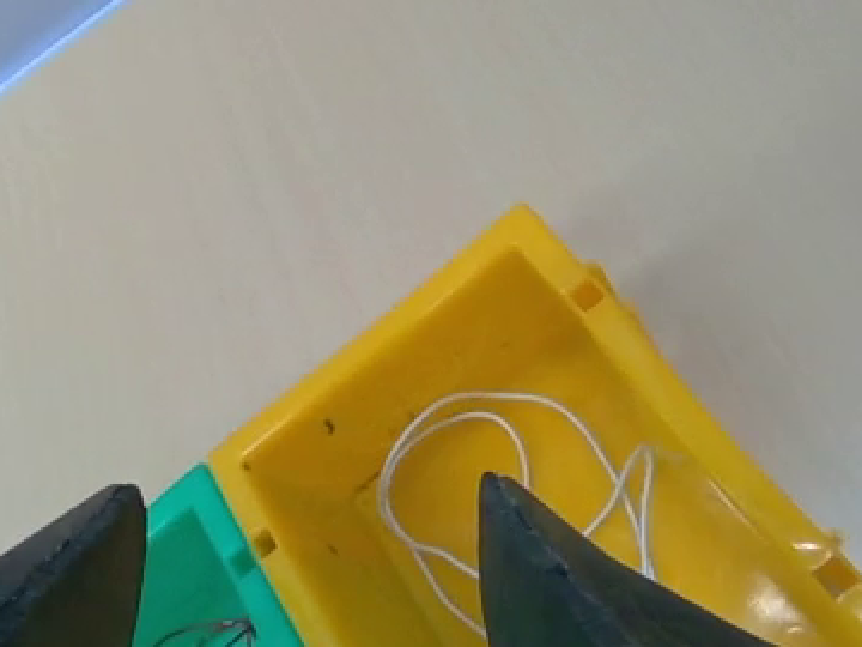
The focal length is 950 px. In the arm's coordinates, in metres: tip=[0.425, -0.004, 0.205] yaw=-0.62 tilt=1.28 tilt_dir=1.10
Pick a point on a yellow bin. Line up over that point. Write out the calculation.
Yellow bin: at (520, 319)
Where the gripper would land: (584, 620)
Error right in the picture ≈ 0.002 m
Error up in the picture ≈ 0.081 m
Picture right, in the arm's axes = (cos(yaw), sin(yaw)) = (cos(-0.62), sin(-0.62)) = (0.814, -0.581)
Picture up, in the arm's axes = (-sin(yaw), cos(yaw)) = (0.581, 0.814)
Move = error right * picture right + error up * picture up = 0.002 * (0.814, -0.581) + 0.081 * (0.581, 0.814) = (0.049, 0.065) m
Goal = tip + move = (0.425, -0.004) + (0.049, 0.065) = (0.474, 0.061) m
Distance to move = sqrt(0.049^2 + 0.065^2) = 0.081 m
Lined up to begin with (within 0.02 m)? 0.081 >= 0.02, so no
